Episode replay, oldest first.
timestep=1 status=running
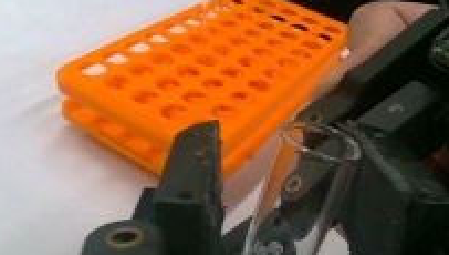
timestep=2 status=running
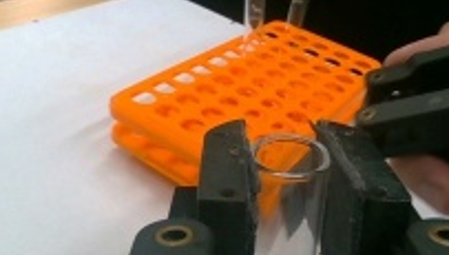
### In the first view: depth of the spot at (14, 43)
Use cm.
The spot at (14, 43) lies at roughly 41.9 cm from the camera.

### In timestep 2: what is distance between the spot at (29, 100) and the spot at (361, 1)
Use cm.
Measured in 3D, the distance from the spot at (29, 100) to the spot at (361, 1) is 88.1 cm.

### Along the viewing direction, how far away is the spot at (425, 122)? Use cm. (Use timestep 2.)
The picture puts the spot at (425, 122) at a depth of 16.2 cm.

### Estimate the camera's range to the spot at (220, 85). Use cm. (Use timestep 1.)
The spot at (220, 85) is at a depth of 32.9 cm.

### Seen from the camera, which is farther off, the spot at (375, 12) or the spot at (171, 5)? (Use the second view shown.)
Of the spot at (375, 12) and the spot at (171, 5), the more distant from the viewpoint is the spot at (375, 12).

